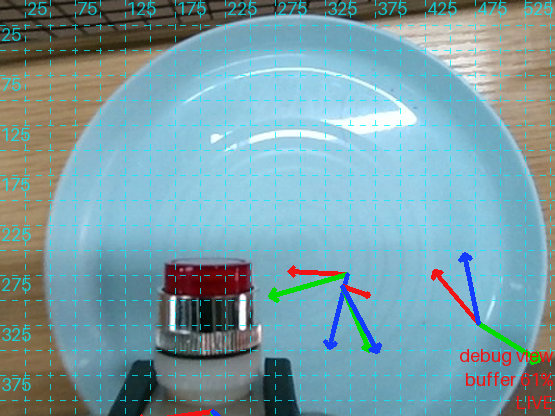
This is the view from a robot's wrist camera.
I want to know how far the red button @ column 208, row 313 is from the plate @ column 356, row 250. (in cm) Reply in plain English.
The plate @ column 356, row 250 lies at a distance from the red button @ column 208, row 313 of about 11.0 cm.
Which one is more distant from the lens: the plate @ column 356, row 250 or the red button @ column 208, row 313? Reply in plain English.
Of the plate @ column 356, row 250 and the red button @ column 208, row 313, the one sitting further away is the plate.
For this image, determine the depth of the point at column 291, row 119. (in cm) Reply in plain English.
Along the camera's viewing axis, the point at column 291, row 119 is 22.8 cm out.
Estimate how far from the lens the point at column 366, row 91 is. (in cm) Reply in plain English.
The distance between the camera and the point at column 366, row 91 comes out to 22.8 cm.
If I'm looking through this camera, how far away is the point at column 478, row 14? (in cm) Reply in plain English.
From where the picture was taken, the point at column 478, row 14 is about 24.7 cm away.
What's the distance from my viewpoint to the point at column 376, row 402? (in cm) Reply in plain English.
The camera is separated from the point at column 376, row 402 by 23.2 cm.
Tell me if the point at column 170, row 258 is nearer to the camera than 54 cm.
yes
